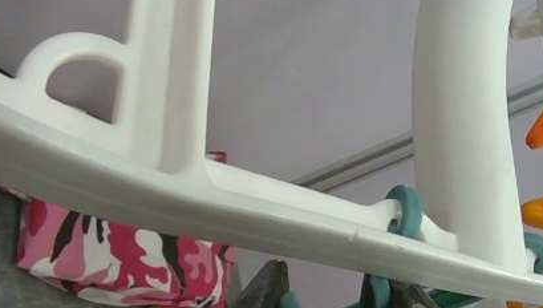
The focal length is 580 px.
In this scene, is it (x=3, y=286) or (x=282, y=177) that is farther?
(x=282, y=177)

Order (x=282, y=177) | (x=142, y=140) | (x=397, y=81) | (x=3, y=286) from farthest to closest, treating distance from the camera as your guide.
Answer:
1. (x=282, y=177)
2. (x=397, y=81)
3. (x=3, y=286)
4. (x=142, y=140)

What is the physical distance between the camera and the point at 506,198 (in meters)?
0.124

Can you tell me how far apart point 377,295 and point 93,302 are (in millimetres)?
519

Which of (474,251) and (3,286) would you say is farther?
(3,286)

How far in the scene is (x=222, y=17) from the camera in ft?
1.874

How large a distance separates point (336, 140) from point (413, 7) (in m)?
0.245

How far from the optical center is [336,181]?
85.1cm

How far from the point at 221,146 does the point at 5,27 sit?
11.49 inches

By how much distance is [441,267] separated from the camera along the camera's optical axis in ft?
0.367

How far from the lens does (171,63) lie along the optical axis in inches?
3.68

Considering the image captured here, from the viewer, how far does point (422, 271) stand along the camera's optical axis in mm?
113

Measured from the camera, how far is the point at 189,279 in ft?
2.071

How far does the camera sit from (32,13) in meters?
0.532

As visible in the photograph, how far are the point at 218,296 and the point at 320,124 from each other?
0.256 meters

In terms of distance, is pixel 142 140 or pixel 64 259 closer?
pixel 142 140

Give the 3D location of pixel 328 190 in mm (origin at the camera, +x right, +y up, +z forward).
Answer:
(87, -56, 858)

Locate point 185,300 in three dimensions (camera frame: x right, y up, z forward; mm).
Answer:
(-92, -160, 626)

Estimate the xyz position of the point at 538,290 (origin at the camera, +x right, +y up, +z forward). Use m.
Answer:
(0.064, -0.032, 0.128)

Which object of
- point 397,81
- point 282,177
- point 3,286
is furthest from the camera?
point 282,177

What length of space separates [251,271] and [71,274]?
38.5cm

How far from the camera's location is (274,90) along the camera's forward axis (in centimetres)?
67.8

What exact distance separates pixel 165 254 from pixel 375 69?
31.7 centimetres
